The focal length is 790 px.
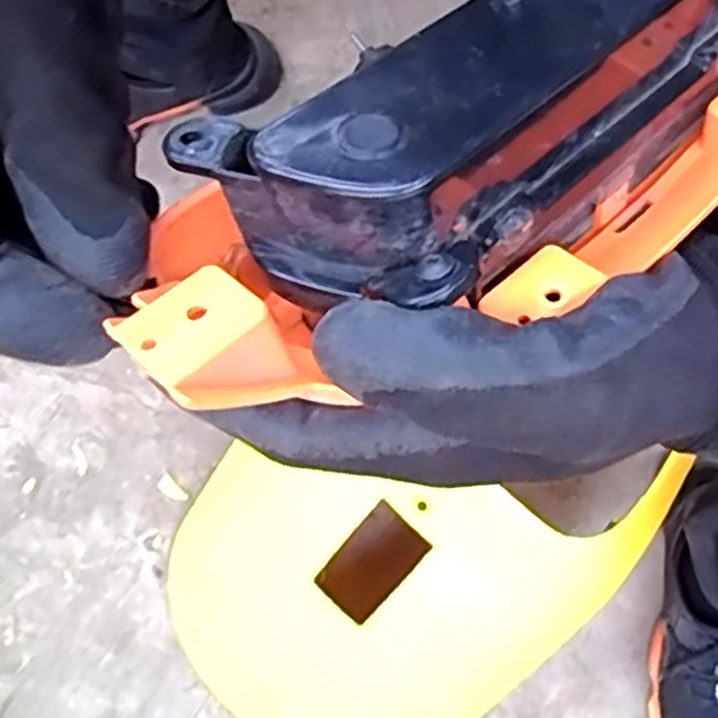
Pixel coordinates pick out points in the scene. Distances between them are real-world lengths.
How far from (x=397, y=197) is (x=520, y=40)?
6.0cm

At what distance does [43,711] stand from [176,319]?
2.330 feet

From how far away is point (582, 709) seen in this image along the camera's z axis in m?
0.700

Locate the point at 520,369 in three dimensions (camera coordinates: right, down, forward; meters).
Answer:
(0.035, 0.001, 0.162)

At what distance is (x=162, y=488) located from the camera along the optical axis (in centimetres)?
76.5

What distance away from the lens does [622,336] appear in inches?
6.66

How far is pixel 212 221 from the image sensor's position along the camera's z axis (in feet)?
0.721

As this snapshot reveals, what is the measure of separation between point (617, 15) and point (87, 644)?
732mm

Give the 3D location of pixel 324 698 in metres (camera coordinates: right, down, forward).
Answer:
(-0.018, 0.260, 0.667)

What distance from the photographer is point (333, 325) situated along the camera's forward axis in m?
0.171

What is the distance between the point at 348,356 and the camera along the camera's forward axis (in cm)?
16.7

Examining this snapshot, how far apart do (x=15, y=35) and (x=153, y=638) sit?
667mm

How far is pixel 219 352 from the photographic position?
0.551 ft

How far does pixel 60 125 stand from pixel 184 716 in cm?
67.7

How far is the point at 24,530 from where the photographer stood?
790 mm

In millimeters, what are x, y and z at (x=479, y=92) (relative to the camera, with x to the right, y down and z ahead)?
(29, -64, 180)

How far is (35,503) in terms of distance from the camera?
2.590 feet
